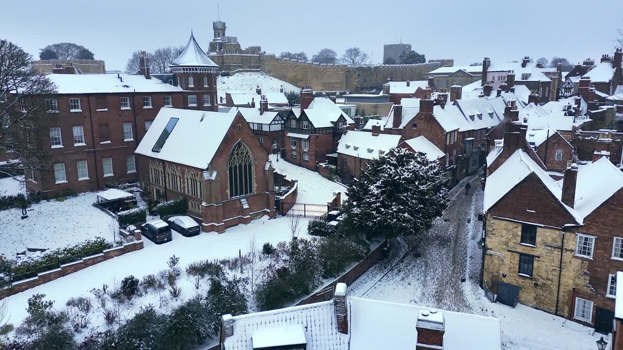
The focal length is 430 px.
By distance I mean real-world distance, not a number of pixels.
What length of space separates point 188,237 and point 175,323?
1145cm

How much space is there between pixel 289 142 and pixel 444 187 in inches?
1021

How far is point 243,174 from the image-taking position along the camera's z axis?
1332 inches

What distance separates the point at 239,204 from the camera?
1324 inches

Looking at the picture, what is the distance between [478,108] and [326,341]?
164 ft

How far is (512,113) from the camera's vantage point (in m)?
42.5

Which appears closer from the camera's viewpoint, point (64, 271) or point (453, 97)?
point (64, 271)

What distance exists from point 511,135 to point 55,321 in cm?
2964

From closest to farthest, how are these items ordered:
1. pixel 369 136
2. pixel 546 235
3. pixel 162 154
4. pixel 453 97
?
pixel 546 235, pixel 162 154, pixel 369 136, pixel 453 97

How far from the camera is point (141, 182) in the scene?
131 ft

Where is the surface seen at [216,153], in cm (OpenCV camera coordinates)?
(-687, -154, 3144)

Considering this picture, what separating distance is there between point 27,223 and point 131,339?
17.1 m

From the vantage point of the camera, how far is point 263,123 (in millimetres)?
55688

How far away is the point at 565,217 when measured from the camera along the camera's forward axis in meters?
23.2

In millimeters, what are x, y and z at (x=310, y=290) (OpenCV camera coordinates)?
(-72, 6800, 25484)

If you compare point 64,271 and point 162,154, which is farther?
point 162,154

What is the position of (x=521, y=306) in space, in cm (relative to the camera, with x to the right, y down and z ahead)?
(1224, 766, 2531)

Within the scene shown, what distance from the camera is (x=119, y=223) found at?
30562 millimetres

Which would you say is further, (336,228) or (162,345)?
(336,228)

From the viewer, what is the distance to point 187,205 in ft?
111

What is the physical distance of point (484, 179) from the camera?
1548 inches

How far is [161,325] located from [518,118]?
40.3 m

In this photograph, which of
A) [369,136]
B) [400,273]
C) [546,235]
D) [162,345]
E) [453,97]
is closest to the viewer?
[162,345]
